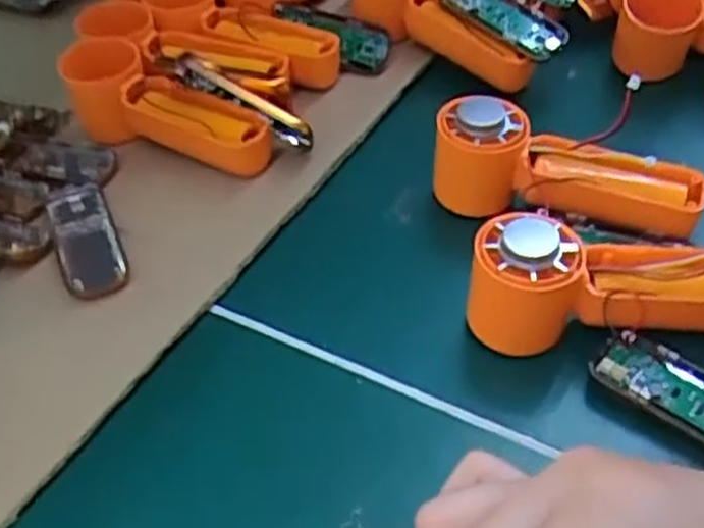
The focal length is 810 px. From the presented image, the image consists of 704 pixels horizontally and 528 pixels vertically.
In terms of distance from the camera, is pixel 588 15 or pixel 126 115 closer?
pixel 126 115

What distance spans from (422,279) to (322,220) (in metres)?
0.064

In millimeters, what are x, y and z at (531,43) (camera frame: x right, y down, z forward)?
(104, -129, 469)

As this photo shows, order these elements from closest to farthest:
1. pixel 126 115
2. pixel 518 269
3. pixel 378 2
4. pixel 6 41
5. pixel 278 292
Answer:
pixel 518 269, pixel 278 292, pixel 126 115, pixel 378 2, pixel 6 41

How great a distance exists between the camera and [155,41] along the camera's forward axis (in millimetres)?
467

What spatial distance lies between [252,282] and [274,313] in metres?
0.023

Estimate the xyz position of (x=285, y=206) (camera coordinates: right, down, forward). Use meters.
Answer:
(-0.035, -0.030, 0.427)

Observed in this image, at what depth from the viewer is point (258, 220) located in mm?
417

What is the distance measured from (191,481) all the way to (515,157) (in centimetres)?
20.7

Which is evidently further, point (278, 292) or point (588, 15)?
point (588, 15)

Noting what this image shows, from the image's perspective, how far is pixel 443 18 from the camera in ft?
1.587

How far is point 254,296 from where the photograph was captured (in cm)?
37.5

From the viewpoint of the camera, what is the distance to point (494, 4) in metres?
0.482

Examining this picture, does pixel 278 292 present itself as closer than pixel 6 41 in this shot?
Yes

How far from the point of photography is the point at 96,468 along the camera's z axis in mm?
320

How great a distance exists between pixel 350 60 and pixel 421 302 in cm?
19.1

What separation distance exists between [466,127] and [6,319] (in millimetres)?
232

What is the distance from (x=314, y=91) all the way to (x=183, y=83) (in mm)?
84

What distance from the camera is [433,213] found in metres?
0.417

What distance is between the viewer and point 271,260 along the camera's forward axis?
392 millimetres

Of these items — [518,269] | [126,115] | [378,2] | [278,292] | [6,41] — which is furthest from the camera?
[6,41]

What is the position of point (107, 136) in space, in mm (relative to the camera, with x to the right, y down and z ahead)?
(-140, -73, 470)

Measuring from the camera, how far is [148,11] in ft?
1.587
